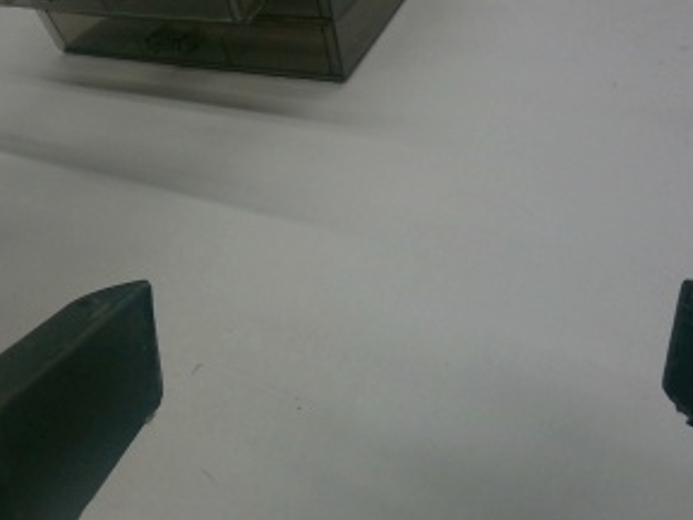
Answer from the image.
Am I right that the surface at (643,279) is closer to the camera than the surface at (32,156), or not?

Yep.

How far does the surface at (615,192) lie from the point of view of this shot? (Unit: mm)

212

How far is the surface at (480,195) from the surface at (32,156)? (Unit: mm)

252

Length of the straight line joining the surface at (202,281) and the surface at (643,279)? (Unit: mm)

170

